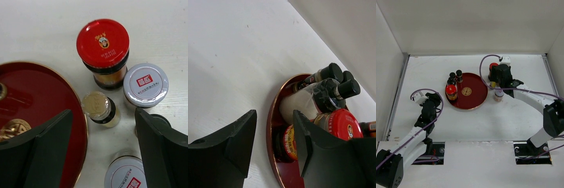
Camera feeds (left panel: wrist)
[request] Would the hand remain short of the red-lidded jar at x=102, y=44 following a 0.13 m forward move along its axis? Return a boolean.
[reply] False
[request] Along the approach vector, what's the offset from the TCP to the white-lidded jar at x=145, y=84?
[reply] Roughly 0.067 m.
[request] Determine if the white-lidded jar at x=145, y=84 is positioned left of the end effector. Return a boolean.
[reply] False
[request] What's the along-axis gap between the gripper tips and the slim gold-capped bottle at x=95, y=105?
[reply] Roughly 0.012 m.
